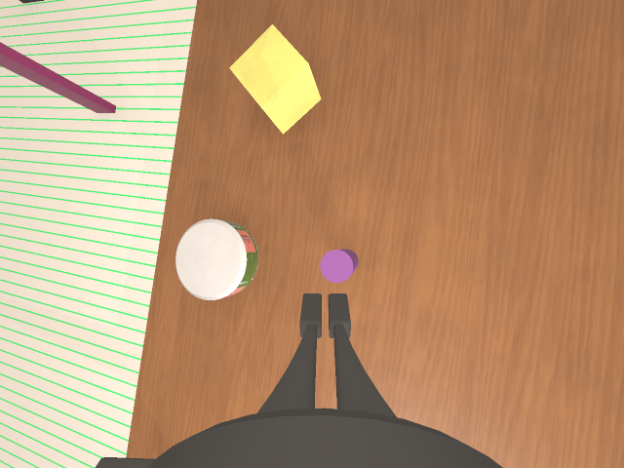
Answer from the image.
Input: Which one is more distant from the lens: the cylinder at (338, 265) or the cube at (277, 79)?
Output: That's the cube.
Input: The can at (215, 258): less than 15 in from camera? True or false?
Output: True.
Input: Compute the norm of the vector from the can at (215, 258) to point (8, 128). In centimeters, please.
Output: About 193.1 cm.
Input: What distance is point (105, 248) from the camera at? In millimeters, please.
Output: Depth: 1119 mm.
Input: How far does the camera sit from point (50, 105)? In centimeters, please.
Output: Looks like 125.3 cm.
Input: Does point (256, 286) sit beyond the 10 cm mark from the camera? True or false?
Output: True.
